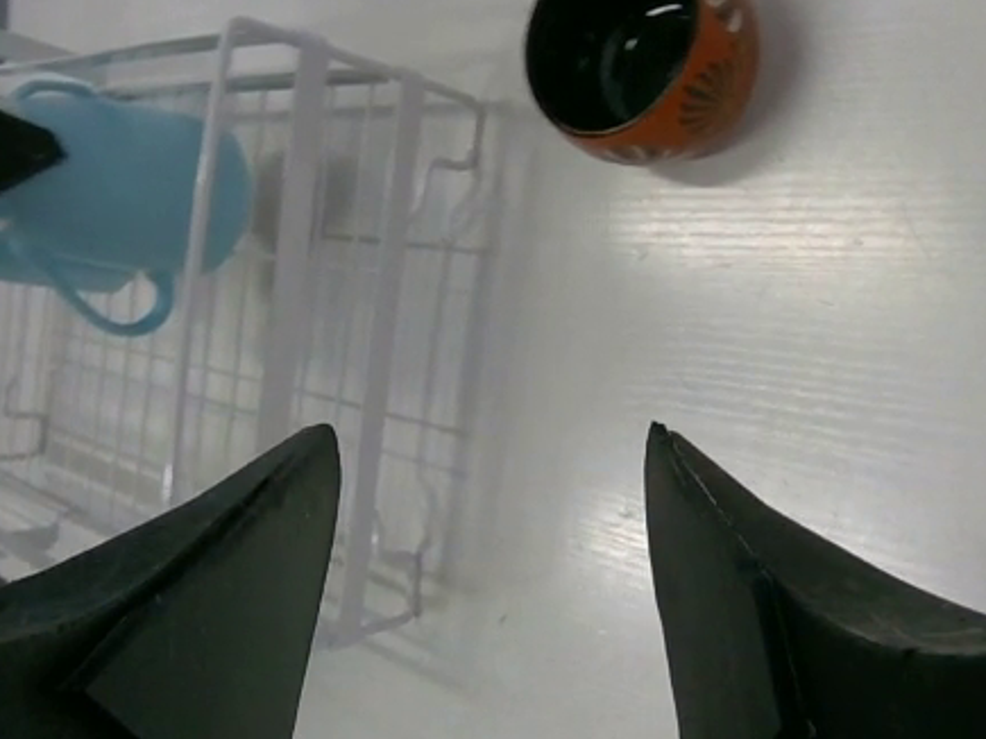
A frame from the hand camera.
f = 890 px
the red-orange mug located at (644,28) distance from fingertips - 25.1cm.
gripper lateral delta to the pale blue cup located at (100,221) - Left 18.6cm.
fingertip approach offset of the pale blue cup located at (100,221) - 21.6cm.
